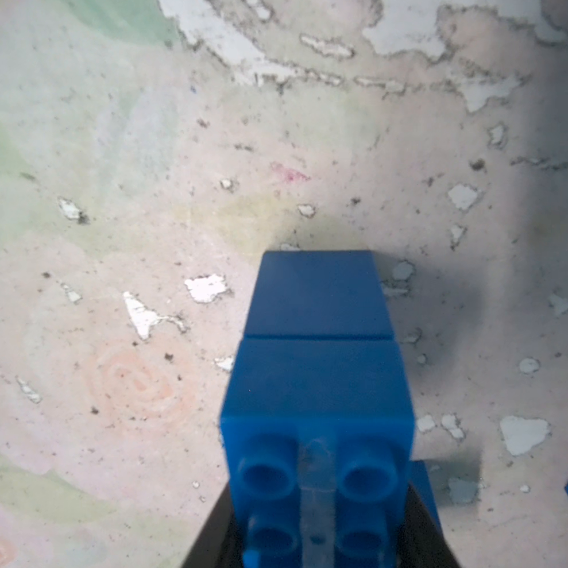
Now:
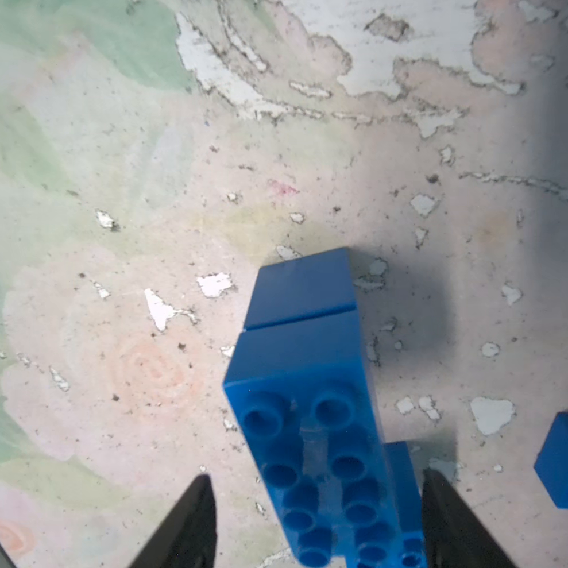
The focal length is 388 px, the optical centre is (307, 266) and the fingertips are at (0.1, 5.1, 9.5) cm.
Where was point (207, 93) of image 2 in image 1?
[193, 49]
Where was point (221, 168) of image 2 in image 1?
[213, 148]
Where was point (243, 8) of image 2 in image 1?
out of view
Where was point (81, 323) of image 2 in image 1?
[50, 330]
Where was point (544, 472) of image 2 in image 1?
out of view
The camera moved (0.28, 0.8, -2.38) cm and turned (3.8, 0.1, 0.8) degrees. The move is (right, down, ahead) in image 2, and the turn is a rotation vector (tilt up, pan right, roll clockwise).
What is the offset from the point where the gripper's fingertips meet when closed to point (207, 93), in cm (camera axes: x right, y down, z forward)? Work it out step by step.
In image 1: (193, 49)
Lens distortion: small
With the camera's turn undone = (193, 49) rotated by (-3.8, -0.1, -0.8) degrees = (193, 83)
Disparity in x = 193 - 207 = -14 px
Pixels from centre = 193 - 307 = -114 px
Depth = (focal length × move right - pixels from centre × move ahead) / disparity = (388 × 0.28 - (-114) × (-2.38)) / (-14) = (108.64 - 271.32) / (-14) = -162.68 / (-14) = 11.6 cm
Right of the camera ≈ -3.0 cm
Down from the camera ≈ -4.8 cm
Offset = (right, down, depth) - fingertips = (-3.0, -4.8, 11.6) - (0.1, 5.1, 9.5) = (-3.1, -9.9, 2.1) cm
Would closing now pinch that exact spot? no
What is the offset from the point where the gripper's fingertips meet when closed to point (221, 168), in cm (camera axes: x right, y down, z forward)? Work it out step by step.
In image 1: (213, 148)
Lens distortion: small
With the camera's turn undone = (213, 148) rotated by (-3.8, -0.1, -0.8) degrees = (213, 177)
Disparity in y = 177 - 168 = 9 px, too small to triangulate
Depth ≈ 12.4 cm
Right of the camera ≈ -2.7 cm
Down from the camera ≈ -2.9 cm
Offset = (right, down, depth) - fingertips = (-2.7, -2.9, 12.4) - (0.1, 5.1, 9.5) = (-2.8, -8.0, 2.9) cm
Would closing now pinch that exact spot? no
